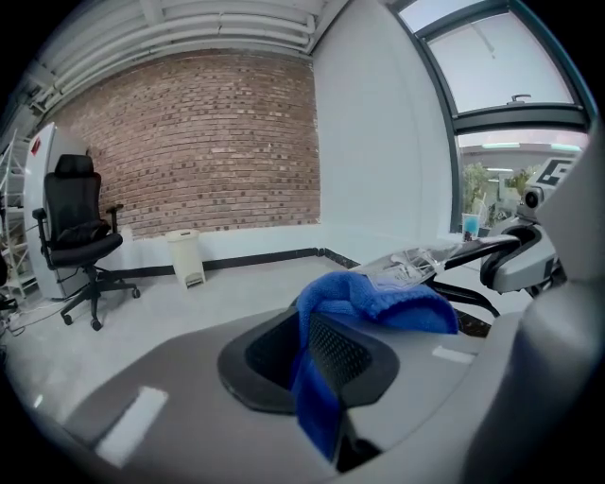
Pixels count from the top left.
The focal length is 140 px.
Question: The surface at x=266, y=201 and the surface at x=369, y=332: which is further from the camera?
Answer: surface at x=266, y=201

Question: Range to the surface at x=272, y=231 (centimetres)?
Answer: 137.0

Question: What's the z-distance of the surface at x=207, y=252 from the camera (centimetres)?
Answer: 115.7

